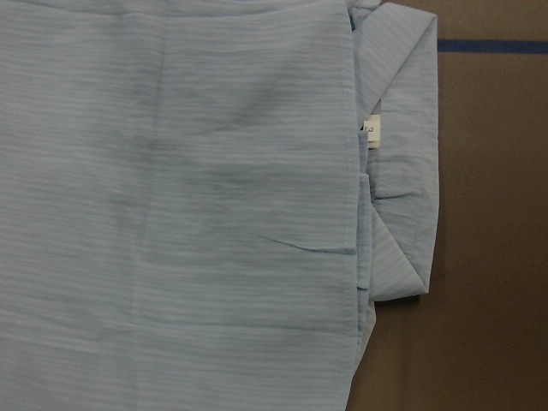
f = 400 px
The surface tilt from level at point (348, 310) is 6°.
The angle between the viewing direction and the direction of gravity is 10°.
